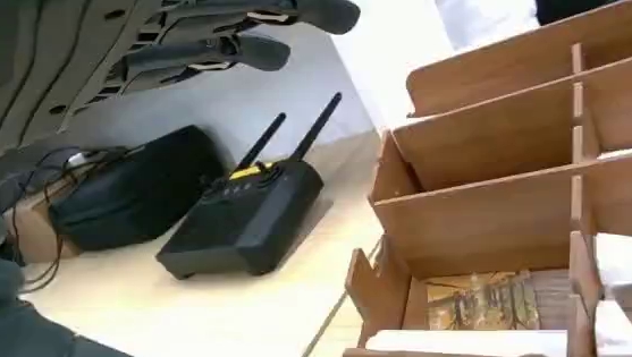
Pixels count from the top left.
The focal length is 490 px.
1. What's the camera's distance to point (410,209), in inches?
9.1in, roughly.
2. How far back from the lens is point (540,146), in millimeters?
Looks like 233mm.
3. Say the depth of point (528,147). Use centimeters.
The depth is 23.6cm.
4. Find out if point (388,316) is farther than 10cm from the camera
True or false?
True
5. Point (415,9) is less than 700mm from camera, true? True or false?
True
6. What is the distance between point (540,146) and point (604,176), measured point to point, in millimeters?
Around 54mm.
